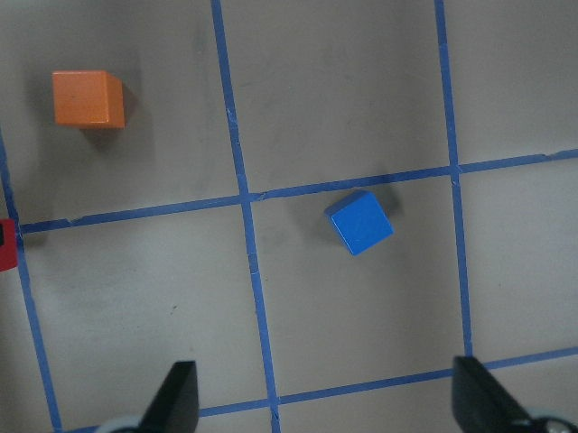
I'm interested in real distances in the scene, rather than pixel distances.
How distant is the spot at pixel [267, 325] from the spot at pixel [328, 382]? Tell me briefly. About 3.9 inches, straight-line.
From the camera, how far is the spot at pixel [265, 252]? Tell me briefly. Looks like 18.4 inches.
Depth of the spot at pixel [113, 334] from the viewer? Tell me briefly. 18.3 inches, roughly.
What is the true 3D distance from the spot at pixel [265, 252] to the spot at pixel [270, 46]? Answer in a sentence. It comes to 8.7 inches.
